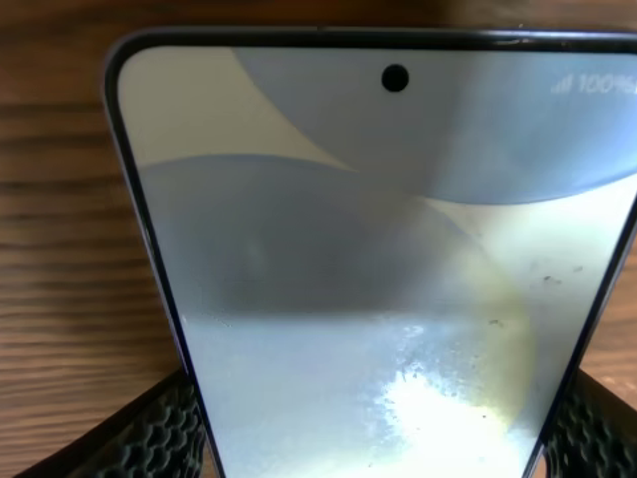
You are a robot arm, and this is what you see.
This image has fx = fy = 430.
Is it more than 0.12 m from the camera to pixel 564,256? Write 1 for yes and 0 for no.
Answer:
0
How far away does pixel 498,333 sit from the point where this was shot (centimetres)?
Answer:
7.6 cm
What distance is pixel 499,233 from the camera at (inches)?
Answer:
2.5 in
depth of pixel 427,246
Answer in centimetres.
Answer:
6.7 cm
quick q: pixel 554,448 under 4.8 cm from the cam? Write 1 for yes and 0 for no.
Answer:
0
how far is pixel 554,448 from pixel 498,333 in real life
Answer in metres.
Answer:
0.023 m
